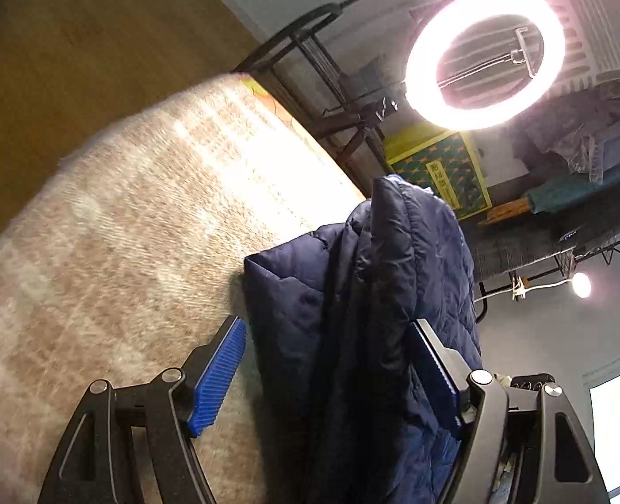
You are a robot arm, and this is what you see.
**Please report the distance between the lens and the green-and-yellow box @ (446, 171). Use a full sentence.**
The camera's distance to the green-and-yellow box @ (446, 171) comes out to 76.5cm.

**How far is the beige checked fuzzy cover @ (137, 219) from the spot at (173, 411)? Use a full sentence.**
The segment joining the beige checked fuzzy cover @ (137, 219) and the spot at (173, 411) has a length of 11.3cm.

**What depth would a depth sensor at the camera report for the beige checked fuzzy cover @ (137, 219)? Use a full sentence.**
The beige checked fuzzy cover @ (137, 219) lies at roughly 13.2cm from the camera.

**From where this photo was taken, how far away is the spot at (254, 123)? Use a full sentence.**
The camera sees the spot at (254, 123) at a depth of 24.0cm.

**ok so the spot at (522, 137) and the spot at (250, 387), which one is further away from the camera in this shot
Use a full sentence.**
Of the spot at (522, 137) and the spot at (250, 387), the more distant from the viewpoint is the spot at (522, 137).

